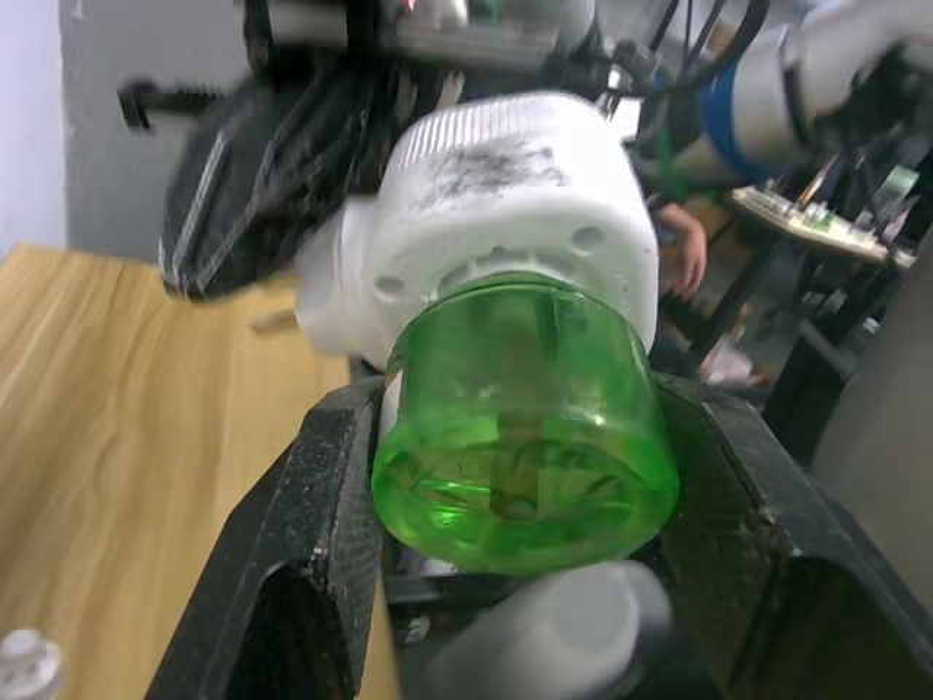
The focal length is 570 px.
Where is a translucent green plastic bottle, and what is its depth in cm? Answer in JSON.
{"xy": [522, 463], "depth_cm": 7.3}
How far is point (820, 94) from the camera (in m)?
0.258
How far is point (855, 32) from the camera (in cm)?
24.2
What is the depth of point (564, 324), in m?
0.078
